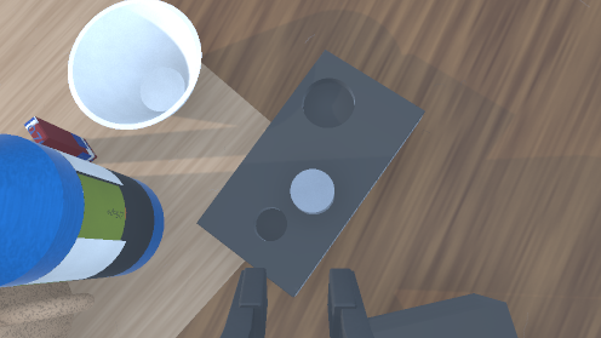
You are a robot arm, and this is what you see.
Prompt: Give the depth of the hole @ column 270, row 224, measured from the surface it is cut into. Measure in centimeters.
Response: ~0.8 cm

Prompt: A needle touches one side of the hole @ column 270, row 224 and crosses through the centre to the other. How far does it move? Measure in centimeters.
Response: ~2.1 cm

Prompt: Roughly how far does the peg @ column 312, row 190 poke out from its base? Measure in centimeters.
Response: ~1.1 cm

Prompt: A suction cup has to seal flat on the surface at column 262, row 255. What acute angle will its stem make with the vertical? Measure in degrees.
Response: ~0 deg

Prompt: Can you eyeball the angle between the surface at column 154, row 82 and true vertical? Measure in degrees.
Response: ~90 deg

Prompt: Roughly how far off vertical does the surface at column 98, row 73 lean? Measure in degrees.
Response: ~29 deg

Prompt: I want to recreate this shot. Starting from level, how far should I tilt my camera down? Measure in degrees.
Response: ~77 deg

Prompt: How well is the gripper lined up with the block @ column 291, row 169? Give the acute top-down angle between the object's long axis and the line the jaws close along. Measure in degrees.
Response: ~54 deg

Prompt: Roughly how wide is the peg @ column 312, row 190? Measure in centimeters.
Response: ~2.5 cm

